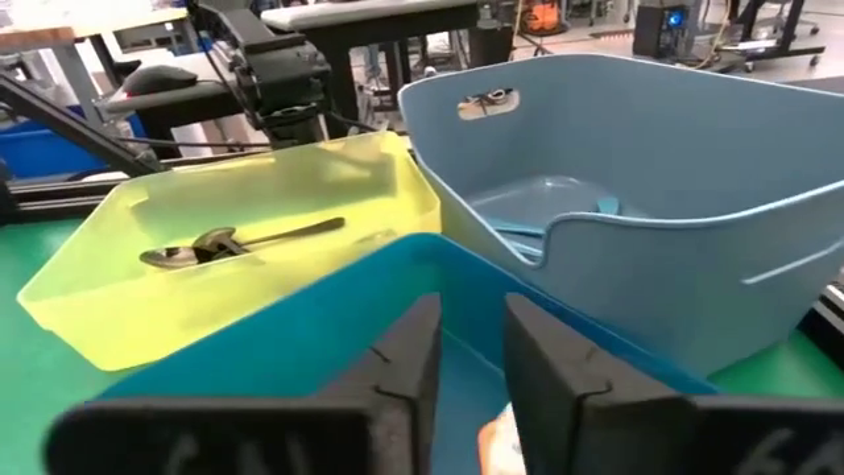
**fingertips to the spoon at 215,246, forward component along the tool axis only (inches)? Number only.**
10.1

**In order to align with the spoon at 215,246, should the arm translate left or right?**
left

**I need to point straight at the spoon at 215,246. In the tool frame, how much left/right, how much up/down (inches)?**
left 7.9, down 3.3

